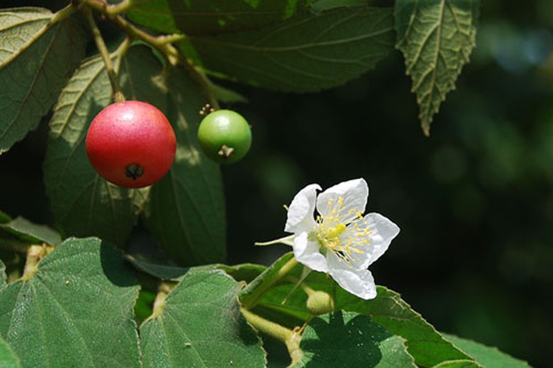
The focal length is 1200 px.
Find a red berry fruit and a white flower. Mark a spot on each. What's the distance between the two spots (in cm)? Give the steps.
Red berry fruit: at (130, 144), depth ≈ 17.0 cm
White flower: at (340, 233), depth ≈ 17.6 cm
Gap in the image plane ≈ 3.3 cm
Depth gap = 17.6 − 17.0 = 0.6 cm
Distance = √(gap in the image plane² + depth gap²) = √(3.3² + 0.6²) = 3.4 cm
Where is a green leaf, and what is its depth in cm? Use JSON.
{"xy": [302, 49], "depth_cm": 19.3}
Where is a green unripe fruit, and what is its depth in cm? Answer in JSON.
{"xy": [224, 136], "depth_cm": 18.0}
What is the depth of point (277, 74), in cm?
19.8
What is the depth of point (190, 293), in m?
0.166
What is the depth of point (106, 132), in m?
0.170
